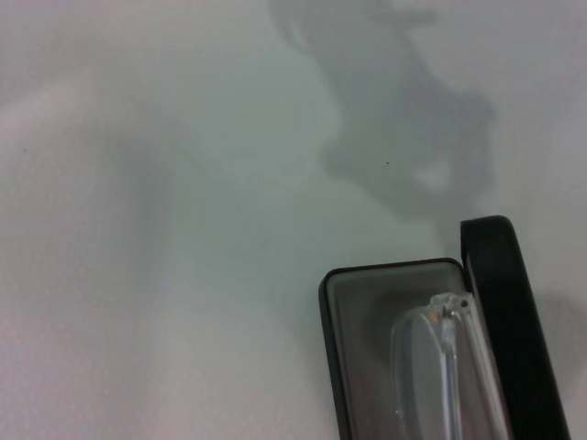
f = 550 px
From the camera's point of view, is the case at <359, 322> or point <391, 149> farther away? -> point <391, 149>
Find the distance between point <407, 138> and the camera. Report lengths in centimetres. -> 29.0 centimetres
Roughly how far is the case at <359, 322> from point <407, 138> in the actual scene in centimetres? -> 10.3 centimetres
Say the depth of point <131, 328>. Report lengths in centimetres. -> 23.6 centimetres
